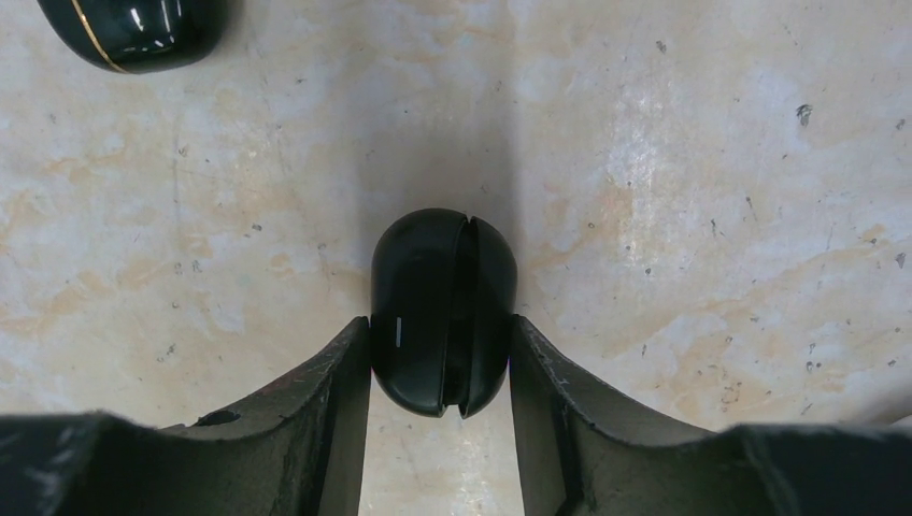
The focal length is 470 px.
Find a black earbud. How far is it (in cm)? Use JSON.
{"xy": [444, 263], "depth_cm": 12.7}
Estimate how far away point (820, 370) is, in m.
0.15
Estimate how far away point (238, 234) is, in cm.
15.4
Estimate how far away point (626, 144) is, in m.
0.13
